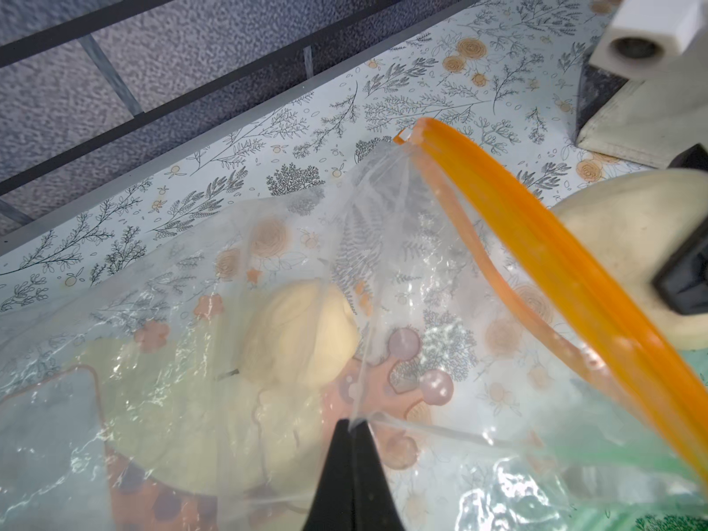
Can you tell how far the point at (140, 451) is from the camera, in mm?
222 mm.
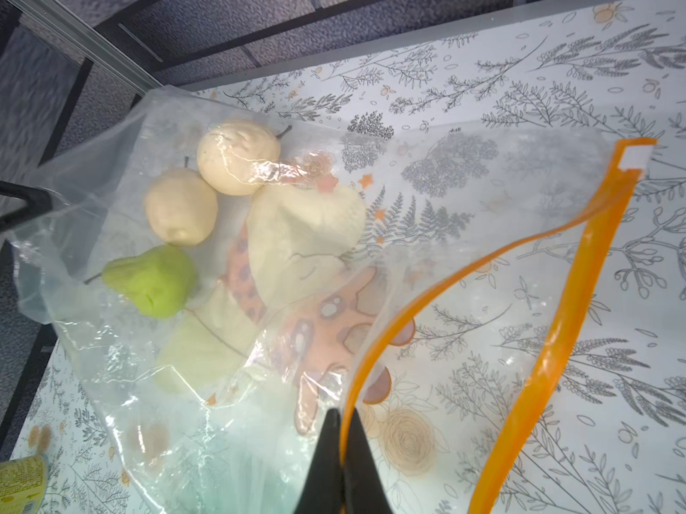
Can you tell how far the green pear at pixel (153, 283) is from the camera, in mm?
267 mm.
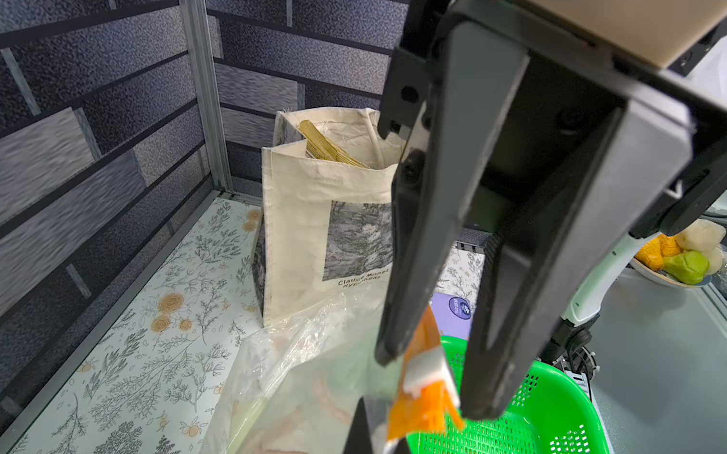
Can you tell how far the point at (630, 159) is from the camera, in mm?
74 mm.
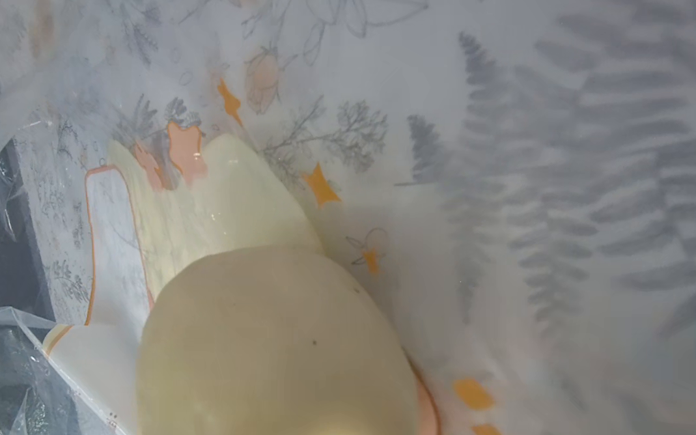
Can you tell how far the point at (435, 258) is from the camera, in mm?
121 mm.
